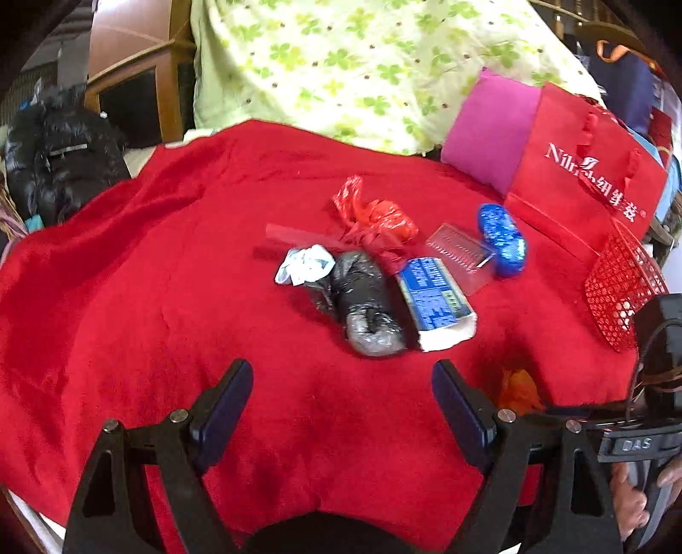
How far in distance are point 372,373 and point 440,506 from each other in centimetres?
13.0

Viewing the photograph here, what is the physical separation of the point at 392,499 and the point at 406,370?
11.2 cm

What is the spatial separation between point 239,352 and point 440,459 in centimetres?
19.3

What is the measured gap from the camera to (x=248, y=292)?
0.271m

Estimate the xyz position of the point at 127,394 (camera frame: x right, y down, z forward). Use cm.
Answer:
(-20.3, 9.7, 17.3)

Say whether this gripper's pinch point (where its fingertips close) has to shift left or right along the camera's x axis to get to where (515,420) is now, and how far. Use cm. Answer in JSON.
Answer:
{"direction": "right", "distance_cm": 5.6}

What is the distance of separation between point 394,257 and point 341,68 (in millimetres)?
913

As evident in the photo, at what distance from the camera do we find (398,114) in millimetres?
786

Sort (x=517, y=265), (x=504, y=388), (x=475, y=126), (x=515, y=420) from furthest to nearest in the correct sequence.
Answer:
(x=475, y=126) → (x=517, y=265) → (x=504, y=388) → (x=515, y=420)

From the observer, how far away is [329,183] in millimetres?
482

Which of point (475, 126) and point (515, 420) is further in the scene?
point (475, 126)

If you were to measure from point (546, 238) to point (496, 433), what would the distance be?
560 millimetres

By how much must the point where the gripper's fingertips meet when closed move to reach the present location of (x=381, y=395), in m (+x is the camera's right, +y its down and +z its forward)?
(0.034, 0.049, 0.071)

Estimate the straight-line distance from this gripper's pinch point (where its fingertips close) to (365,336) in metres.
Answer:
0.069

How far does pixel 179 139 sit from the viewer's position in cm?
67.7

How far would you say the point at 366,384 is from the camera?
20.7 centimetres

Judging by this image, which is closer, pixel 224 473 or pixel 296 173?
pixel 224 473

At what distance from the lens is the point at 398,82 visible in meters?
0.751

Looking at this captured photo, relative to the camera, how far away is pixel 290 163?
53.3cm

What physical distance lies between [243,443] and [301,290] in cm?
16.3

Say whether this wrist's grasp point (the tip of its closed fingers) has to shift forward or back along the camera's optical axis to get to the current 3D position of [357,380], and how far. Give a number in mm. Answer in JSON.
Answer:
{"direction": "forward", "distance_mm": 79}

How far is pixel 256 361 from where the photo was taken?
0.217 metres

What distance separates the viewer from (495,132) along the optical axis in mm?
496

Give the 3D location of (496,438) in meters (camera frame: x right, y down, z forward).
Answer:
(0.048, 0.044, 0.061)

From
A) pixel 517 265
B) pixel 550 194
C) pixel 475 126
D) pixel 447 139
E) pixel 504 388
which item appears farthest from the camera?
pixel 447 139

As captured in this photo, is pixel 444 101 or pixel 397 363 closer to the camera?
pixel 397 363

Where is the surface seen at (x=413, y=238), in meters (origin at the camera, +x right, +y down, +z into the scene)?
(0.104, -0.078, 0.360)
